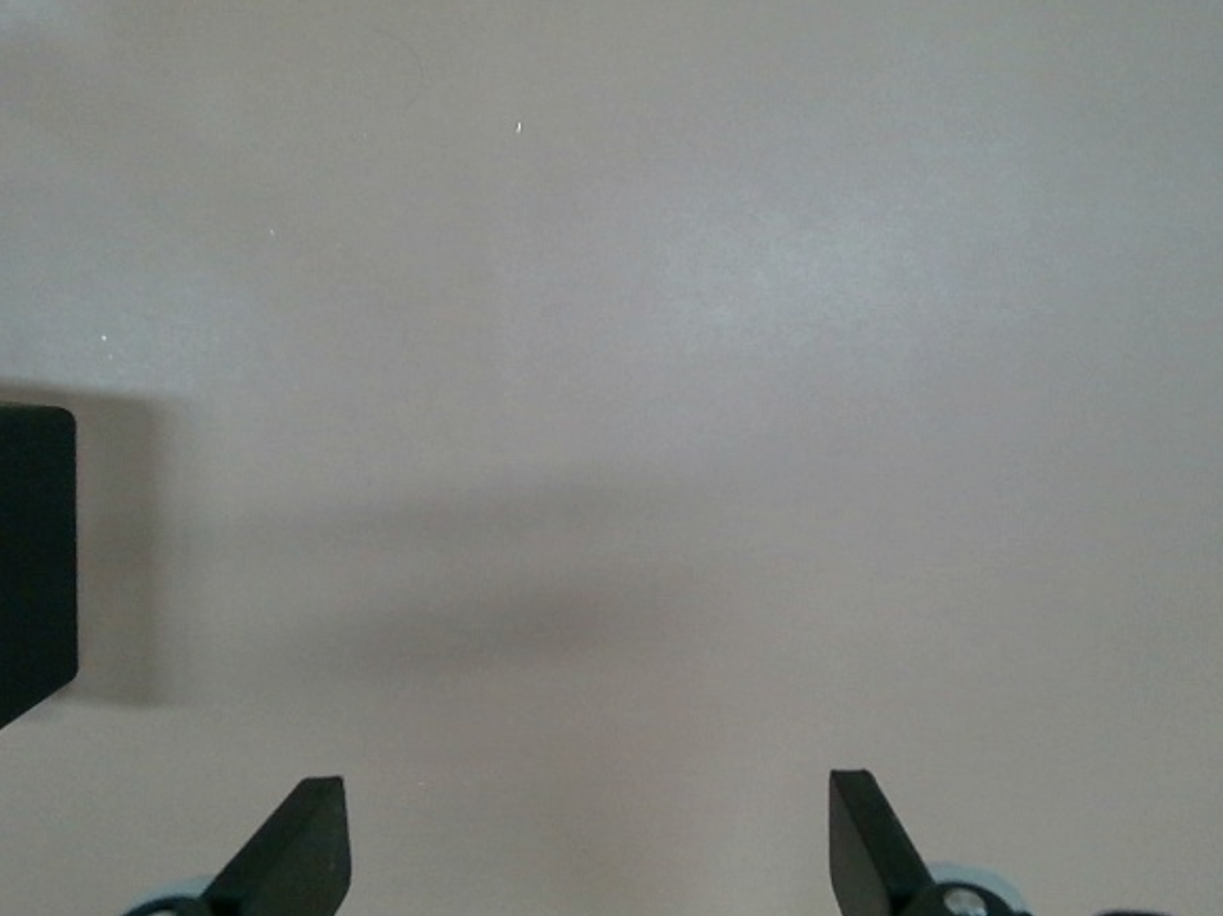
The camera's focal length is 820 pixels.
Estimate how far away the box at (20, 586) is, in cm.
59.1
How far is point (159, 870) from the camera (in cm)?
68.5
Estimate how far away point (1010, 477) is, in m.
0.62
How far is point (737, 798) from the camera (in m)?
0.66
